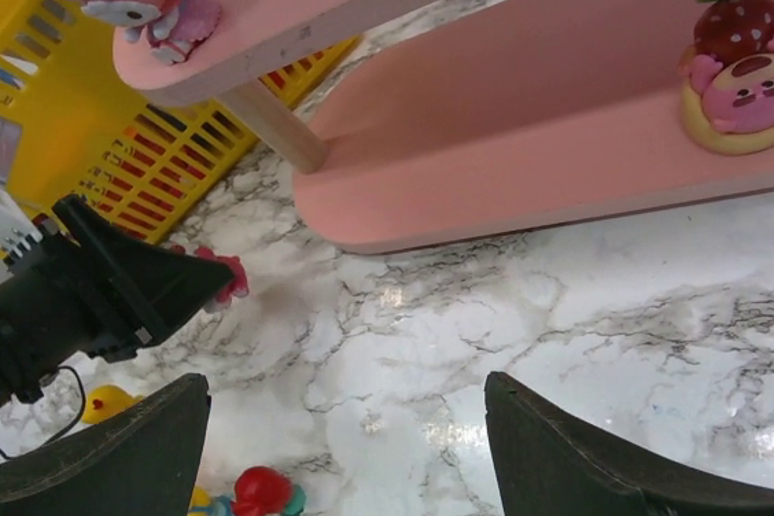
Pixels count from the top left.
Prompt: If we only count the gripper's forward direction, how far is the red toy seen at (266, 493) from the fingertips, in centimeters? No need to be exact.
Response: Approximately 5 cm

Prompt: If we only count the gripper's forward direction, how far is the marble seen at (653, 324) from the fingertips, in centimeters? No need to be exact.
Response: Approximately 10 cm

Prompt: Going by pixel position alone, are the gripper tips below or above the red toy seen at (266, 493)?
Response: Above

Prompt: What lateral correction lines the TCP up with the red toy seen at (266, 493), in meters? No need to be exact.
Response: Left: 0.05 m

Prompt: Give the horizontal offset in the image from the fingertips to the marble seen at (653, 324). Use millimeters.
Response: Right: 159 mm

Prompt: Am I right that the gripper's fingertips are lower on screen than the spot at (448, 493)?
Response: No

